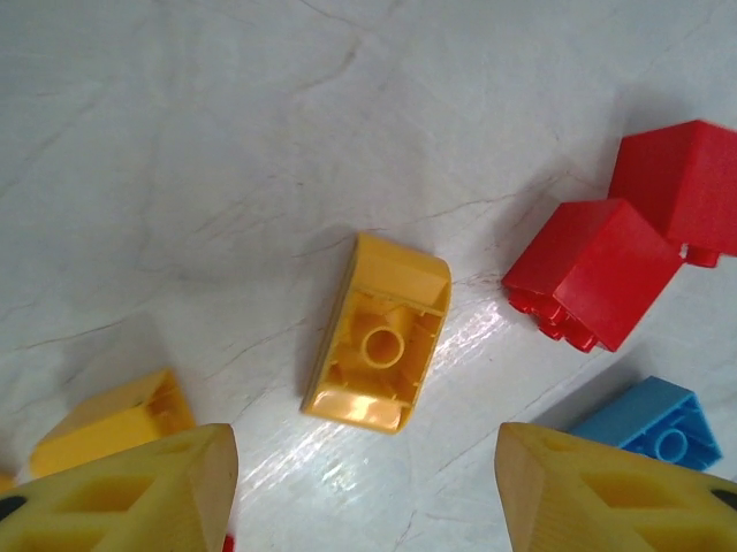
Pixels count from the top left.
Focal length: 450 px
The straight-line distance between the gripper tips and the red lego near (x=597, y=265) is 4 inches.
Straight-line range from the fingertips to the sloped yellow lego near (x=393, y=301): 2 inches.
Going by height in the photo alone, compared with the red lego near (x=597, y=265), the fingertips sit lower.
